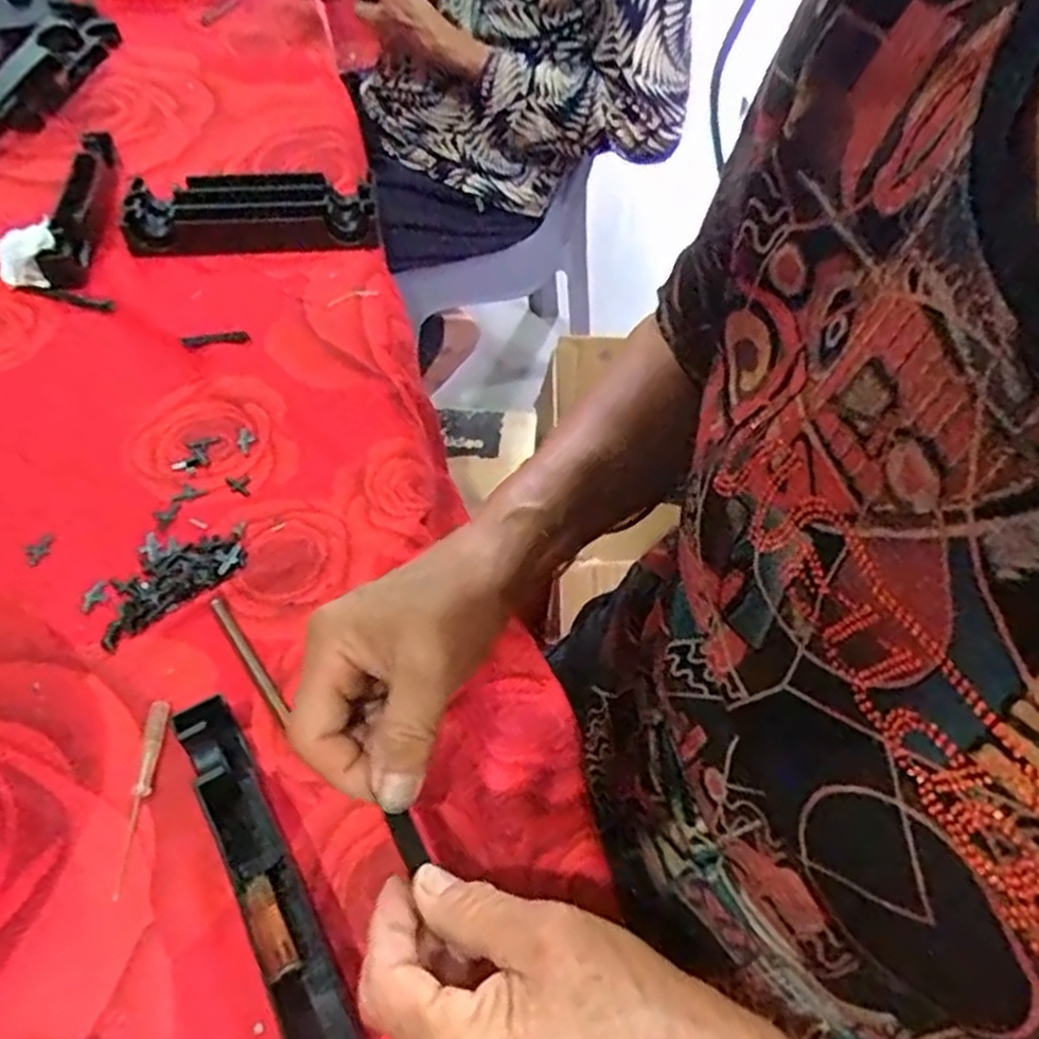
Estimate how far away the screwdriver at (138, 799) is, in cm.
34.3
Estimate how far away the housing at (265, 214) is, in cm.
62.9
